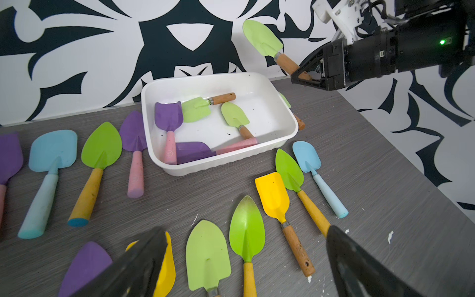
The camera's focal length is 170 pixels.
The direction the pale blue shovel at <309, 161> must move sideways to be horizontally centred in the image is left.
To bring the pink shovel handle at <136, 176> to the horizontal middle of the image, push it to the right.
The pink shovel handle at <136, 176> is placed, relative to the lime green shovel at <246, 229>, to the left in this shot.
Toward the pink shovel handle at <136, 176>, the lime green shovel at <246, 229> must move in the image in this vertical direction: up.
